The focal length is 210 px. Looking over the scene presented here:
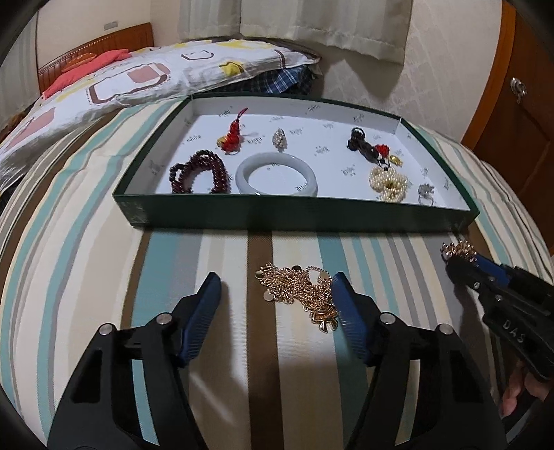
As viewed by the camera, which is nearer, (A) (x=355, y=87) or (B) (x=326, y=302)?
(B) (x=326, y=302)

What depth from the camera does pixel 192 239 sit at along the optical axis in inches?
5.61

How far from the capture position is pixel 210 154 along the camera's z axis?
19.0 centimetres

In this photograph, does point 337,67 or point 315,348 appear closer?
point 315,348

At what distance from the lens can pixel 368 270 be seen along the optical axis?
140 mm

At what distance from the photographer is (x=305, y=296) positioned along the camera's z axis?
12.3cm

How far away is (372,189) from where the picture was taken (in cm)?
19.5

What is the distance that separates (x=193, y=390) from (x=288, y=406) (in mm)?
52

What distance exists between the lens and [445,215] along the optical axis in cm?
14.5

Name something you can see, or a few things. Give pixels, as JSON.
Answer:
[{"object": "striped bed cover", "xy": [87, 277]}]

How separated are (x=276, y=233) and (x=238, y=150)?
0.112 metres

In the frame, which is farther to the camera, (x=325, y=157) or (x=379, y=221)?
(x=325, y=157)

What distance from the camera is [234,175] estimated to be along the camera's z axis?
0.188m

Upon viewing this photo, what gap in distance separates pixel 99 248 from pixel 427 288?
26.2cm

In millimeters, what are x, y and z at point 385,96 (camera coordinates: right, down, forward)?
(456, -535, 697)

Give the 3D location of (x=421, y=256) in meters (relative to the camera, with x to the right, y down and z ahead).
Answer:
(0.123, 0.028, 0.151)

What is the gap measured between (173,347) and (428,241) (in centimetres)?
20.6

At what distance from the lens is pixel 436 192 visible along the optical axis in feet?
0.695
